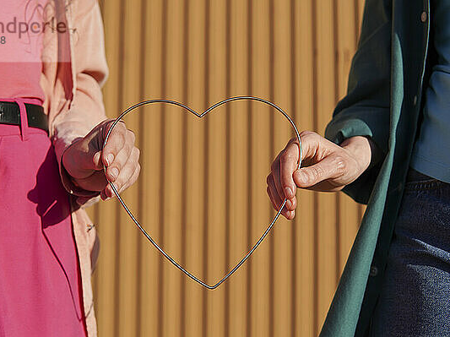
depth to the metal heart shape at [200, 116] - 1.32m.
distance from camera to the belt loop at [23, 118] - 1.28m.
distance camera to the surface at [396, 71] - 1.35m.
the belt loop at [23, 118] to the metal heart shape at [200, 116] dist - 0.27m.
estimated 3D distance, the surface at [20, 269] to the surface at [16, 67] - 0.31m.
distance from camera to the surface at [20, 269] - 1.24m.
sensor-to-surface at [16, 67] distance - 1.32m.
